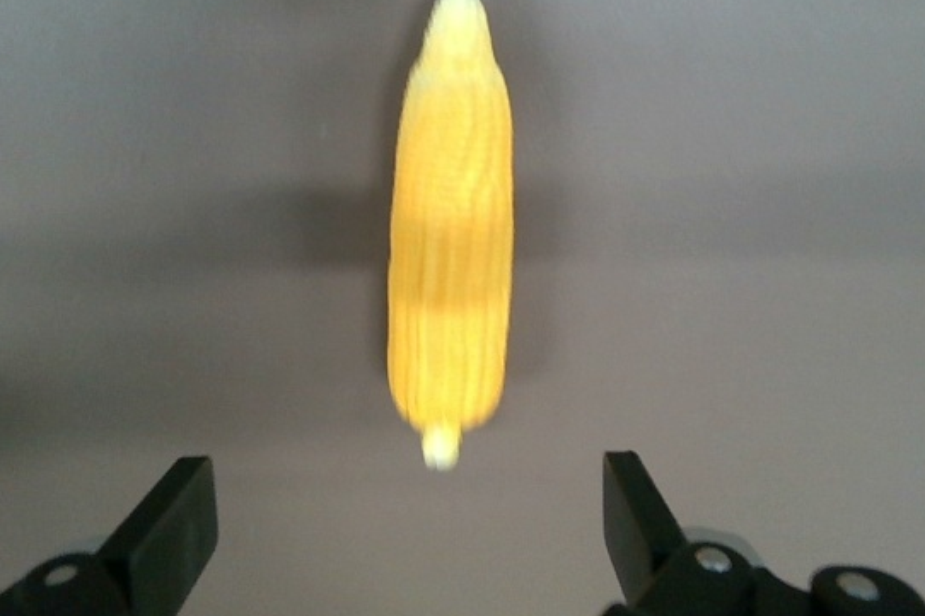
**What side-to-side motion aligns the claw with the corn located at 451,253?**
1.0 centimetres right

